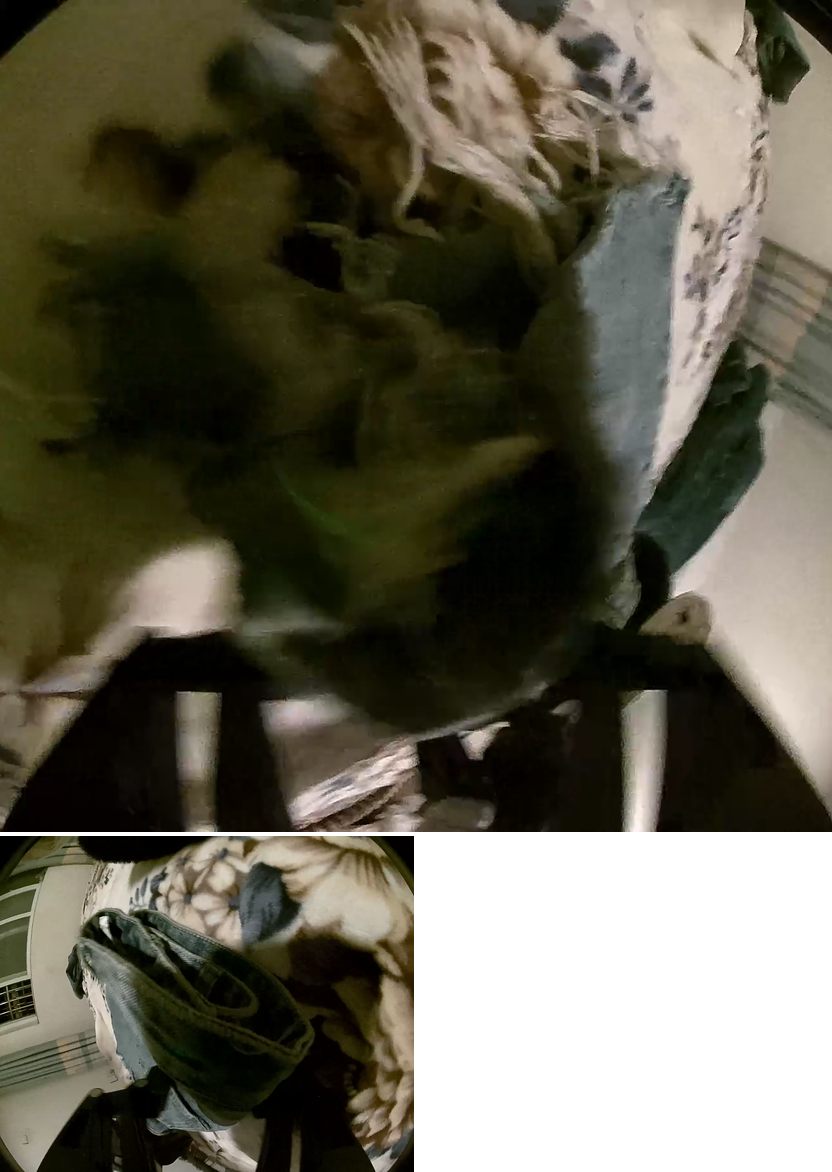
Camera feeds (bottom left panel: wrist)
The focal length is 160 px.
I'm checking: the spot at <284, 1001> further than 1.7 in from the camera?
Yep
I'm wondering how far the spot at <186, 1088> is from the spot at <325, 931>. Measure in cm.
9.3 cm
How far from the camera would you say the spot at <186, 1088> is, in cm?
6.3 cm
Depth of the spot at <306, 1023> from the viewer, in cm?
5.9 cm
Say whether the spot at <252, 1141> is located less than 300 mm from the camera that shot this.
Yep
